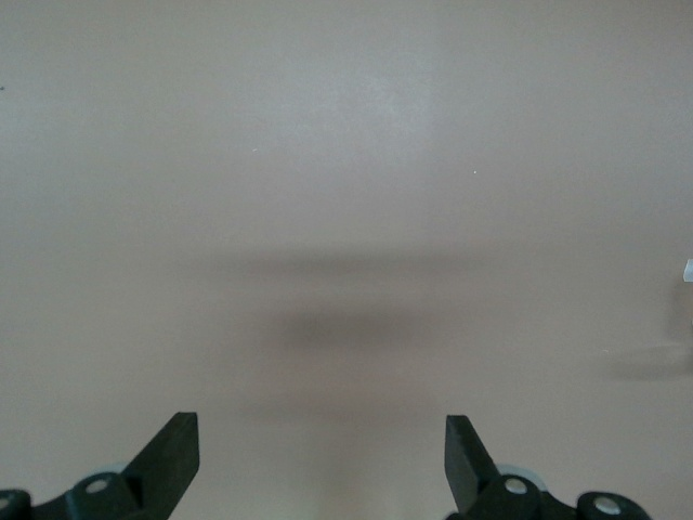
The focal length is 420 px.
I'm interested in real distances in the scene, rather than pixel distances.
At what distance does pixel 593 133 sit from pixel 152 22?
0.535 m

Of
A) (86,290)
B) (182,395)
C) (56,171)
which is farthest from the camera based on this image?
(182,395)

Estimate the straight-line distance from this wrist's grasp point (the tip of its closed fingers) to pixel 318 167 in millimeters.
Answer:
395

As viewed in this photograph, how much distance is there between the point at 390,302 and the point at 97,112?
0.430 metres

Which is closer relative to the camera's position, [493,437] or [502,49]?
[502,49]

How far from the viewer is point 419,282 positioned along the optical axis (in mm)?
549

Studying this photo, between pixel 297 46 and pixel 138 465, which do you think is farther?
pixel 297 46

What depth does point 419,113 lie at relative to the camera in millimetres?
498

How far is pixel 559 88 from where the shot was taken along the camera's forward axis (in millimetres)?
490

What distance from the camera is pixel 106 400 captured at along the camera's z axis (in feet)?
1.938

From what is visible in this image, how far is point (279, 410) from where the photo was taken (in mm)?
595

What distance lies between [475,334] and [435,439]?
16.8 cm

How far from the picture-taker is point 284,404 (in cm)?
59.3

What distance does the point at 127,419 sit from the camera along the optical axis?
1.964ft

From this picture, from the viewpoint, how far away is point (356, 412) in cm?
59.5

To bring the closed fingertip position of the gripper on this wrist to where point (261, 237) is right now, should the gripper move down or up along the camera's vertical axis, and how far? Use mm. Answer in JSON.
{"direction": "up", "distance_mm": 97}

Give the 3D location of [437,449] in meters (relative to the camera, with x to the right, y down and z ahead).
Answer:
(0.129, 0.269, 0.610)

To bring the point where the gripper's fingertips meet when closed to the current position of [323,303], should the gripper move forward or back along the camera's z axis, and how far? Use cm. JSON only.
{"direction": "forward", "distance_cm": 39.3}

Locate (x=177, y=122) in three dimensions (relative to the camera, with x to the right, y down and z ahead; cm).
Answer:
(-20.8, -17.1, 50.2)

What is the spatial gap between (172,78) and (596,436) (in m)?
0.744

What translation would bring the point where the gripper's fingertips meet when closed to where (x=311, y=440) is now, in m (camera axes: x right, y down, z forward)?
(-0.046, 0.193, 0.443)

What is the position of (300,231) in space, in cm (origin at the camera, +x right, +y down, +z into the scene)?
(-6.3, -4.2, 53.4)

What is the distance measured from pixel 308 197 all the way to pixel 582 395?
47.0 centimetres

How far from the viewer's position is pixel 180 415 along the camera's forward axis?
150 mm

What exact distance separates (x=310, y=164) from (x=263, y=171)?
0.058 m

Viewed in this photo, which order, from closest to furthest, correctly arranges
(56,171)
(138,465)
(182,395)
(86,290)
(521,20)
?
(138,465), (521,20), (56,171), (86,290), (182,395)

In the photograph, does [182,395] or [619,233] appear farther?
[182,395]
